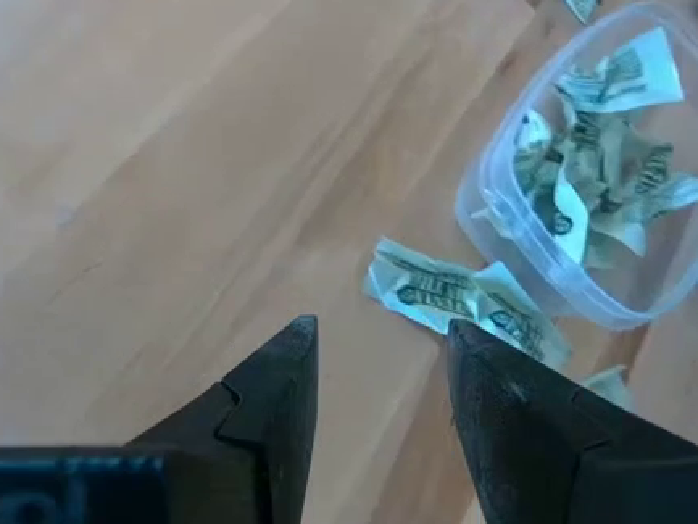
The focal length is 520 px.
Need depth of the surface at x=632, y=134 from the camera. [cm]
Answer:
25.6 centimeters
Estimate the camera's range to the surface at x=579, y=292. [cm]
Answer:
18.4 centimeters
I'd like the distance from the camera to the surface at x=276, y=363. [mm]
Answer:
83 millimeters
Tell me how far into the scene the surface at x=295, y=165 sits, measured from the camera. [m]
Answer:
0.205 meters
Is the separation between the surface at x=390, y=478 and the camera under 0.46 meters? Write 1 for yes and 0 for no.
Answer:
1
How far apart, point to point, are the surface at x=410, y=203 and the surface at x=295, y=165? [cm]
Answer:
5.0 centimeters
